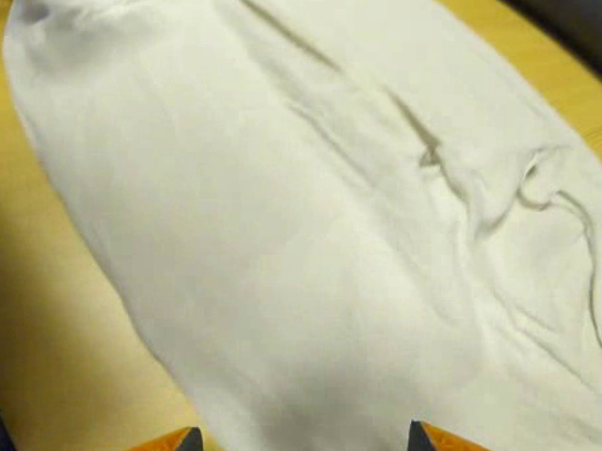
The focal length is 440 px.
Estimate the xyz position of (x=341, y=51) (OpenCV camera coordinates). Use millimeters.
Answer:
(35, -178, 353)

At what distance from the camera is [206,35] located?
1.119ft

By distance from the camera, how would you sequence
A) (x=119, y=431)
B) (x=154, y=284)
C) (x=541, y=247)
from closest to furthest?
(x=119, y=431)
(x=154, y=284)
(x=541, y=247)

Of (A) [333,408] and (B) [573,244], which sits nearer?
(A) [333,408]

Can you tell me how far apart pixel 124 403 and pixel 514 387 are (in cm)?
23.5

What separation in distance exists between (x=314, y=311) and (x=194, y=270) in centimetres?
7.5

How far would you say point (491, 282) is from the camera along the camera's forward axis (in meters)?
0.265

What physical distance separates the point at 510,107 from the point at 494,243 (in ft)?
0.572

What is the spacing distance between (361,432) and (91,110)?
31.4 centimetres

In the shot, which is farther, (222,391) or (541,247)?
(541,247)

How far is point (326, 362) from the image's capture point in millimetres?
222

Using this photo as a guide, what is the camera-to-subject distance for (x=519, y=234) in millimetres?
289

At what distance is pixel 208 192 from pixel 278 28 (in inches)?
8.39

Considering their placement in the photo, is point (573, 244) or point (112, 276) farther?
point (573, 244)

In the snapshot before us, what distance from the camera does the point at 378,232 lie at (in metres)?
0.268

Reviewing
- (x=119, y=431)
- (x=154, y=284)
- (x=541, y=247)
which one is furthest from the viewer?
(x=541, y=247)

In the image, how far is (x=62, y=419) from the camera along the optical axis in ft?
0.625

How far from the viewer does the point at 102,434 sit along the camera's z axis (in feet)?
0.624

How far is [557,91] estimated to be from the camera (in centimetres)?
40.3

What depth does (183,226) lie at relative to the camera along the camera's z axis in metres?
0.254

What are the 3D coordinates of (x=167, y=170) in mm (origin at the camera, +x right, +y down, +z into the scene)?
(-88, -43, 273)

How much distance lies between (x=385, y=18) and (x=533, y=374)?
15.92 inches

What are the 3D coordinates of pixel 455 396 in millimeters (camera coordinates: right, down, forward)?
(92, 113, 221)
